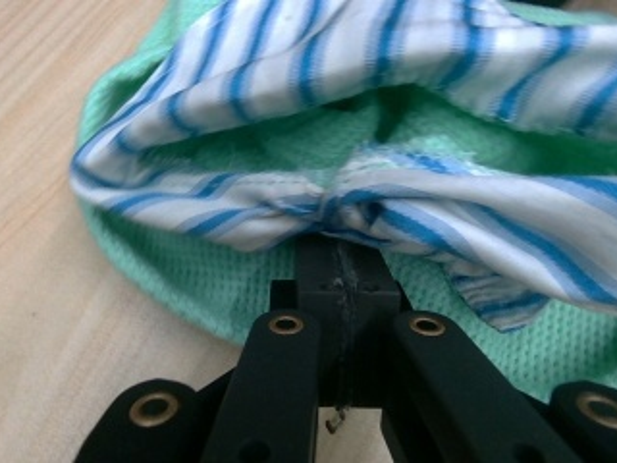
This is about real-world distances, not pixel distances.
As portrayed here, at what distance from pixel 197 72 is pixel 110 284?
0.201 feet

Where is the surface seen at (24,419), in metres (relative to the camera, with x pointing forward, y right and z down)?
(0.100, -0.070, 0.046)

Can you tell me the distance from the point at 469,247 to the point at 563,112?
0.106 feet

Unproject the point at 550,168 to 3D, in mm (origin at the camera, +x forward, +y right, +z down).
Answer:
(94, 53, -14)

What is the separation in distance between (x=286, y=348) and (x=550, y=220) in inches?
1.98

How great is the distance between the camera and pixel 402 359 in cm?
6.7

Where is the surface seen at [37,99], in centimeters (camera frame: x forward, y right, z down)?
(13.2, -8.9, -4.3)

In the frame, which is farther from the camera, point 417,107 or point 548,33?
point 417,107

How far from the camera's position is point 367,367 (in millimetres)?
77

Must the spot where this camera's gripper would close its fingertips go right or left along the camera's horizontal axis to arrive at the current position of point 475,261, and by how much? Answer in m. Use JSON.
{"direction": "right", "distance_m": 0.026}

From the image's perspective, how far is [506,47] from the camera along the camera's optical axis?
0.254ft

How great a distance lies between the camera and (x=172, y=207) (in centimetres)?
8.8

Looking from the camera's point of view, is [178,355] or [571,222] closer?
[571,222]

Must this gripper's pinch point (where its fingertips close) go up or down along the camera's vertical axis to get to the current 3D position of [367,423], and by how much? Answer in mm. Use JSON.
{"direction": "down", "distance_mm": 33}

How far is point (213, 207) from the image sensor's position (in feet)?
0.288

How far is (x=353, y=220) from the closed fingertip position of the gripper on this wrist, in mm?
31

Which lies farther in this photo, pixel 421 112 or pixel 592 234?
pixel 421 112

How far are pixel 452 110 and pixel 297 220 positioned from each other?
0.042m

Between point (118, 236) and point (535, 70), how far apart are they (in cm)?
9.5

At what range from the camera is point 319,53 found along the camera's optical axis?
3.57 inches

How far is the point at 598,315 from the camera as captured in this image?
95 mm

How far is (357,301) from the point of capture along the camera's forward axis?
0.250 ft

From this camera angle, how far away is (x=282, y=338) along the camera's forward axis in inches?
2.63

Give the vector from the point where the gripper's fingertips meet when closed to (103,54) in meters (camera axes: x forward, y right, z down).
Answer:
(0.026, -0.076, -0.068)

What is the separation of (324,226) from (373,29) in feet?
0.153
